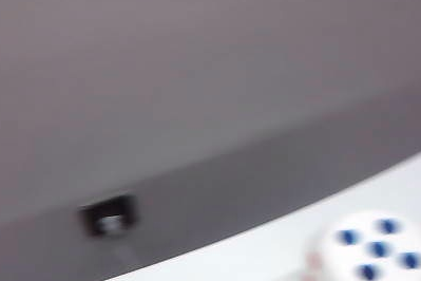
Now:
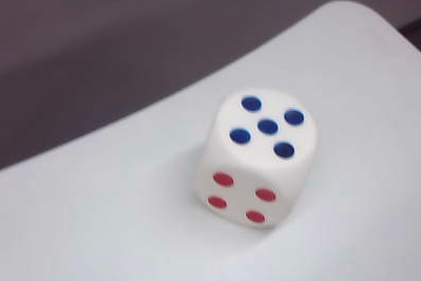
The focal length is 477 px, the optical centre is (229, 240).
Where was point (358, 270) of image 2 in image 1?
out of view
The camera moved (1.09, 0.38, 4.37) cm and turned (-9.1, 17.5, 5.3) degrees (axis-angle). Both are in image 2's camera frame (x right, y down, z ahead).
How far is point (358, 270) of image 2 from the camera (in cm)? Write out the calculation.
Match in image 1: out of view, so can't triangulate
Depth by eye ≈ 41.1 cm
